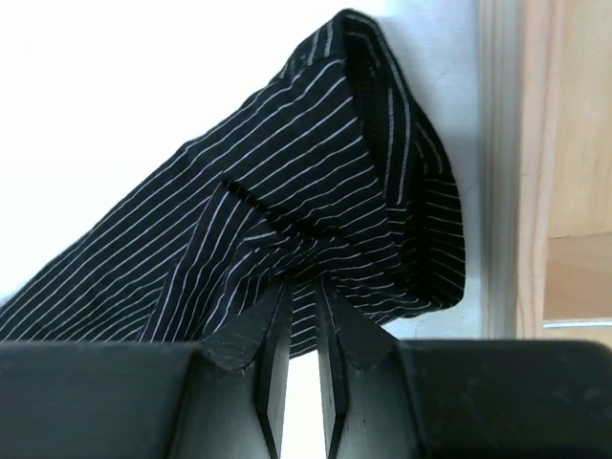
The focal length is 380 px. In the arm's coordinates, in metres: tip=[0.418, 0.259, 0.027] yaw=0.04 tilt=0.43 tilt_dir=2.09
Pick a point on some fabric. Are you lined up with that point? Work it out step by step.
Fabric: at (326, 179)
Spot straight below the gripper: (298, 270)
Offset right in the picture ≈ 0.010 m
Offset up in the picture ≈ 0.038 m
Picture right, in the arm's axes = (cos(yaw), sin(yaw)) = (cos(0.04), sin(0.04)) = (0.999, 0.040)
Picture up, in the arm's axes = (-sin(yaw), cos(yaw)) = (-0.040, 0.999)
Move = offset right · picture right + offset up · picture up = 0.010 · (0.999, 0.040) + 0.038 · (-0.040, 0.999) = (0.008, 0.038) m
New position = tip + move = (0.418, 0.259) + (0.008, 0.038) = (0.426, 0.297) m
Distance to move = √(0.008² + 0.038²) = 0.039 m
Lined up (within 0.02 m)? 0.039 ≥ 0.02, so no
